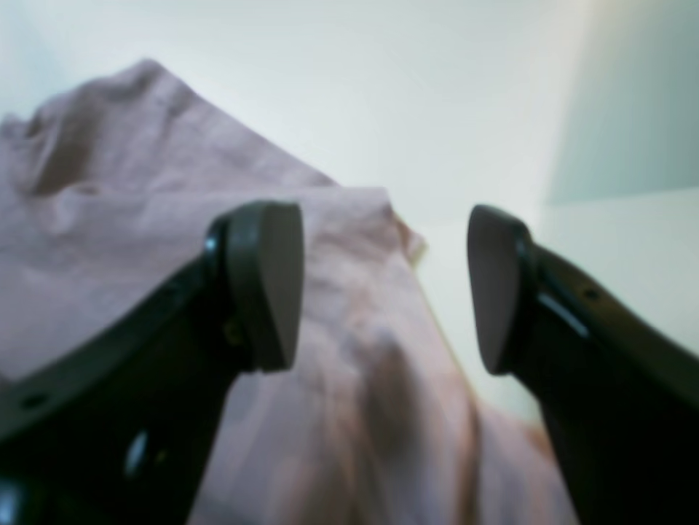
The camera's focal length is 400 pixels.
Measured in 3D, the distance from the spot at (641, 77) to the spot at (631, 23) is four centimetres.
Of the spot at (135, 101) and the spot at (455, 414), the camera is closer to the spot at (455, 414).
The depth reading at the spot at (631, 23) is twenty-two centimetres.
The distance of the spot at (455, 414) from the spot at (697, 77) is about twenty-three centimetres.
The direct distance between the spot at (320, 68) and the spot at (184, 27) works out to seven centimetres.
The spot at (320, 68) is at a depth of twenty centimetres.
